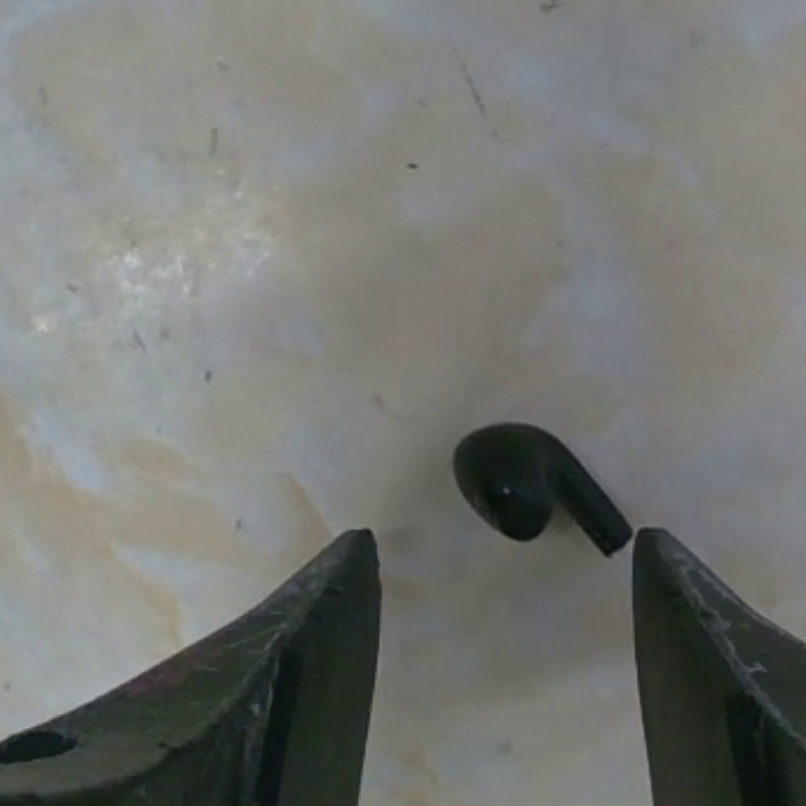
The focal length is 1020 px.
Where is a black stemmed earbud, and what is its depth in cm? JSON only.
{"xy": [542, 483], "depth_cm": 15.5}
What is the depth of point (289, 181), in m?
0.145
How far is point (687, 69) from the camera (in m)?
0.149
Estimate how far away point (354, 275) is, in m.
0.149
